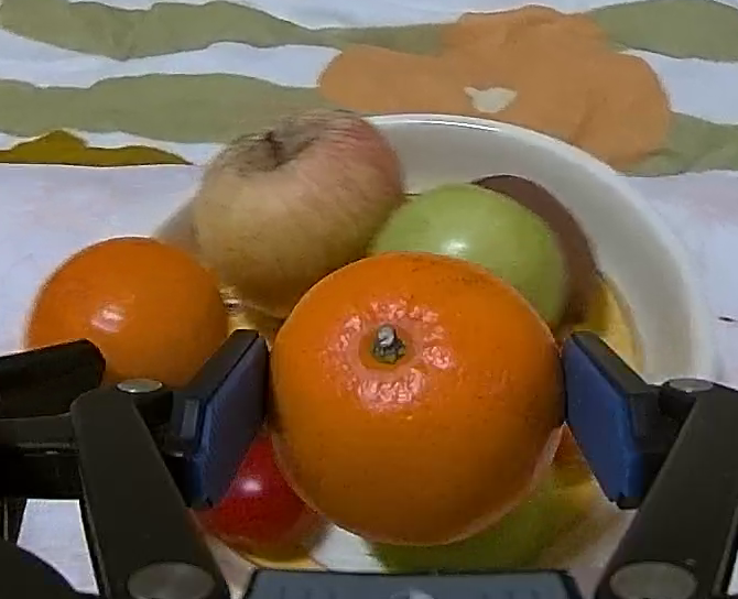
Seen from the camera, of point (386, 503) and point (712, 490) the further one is point (386, 503).
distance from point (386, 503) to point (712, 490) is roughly 64 mm
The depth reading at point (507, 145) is 305 mm.
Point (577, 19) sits 684 mm from the camera.
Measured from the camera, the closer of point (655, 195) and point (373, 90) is point (655, 195).
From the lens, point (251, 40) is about 745 mm away.
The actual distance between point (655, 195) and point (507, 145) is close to 71 mm.
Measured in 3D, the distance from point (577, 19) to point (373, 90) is 197 mm.
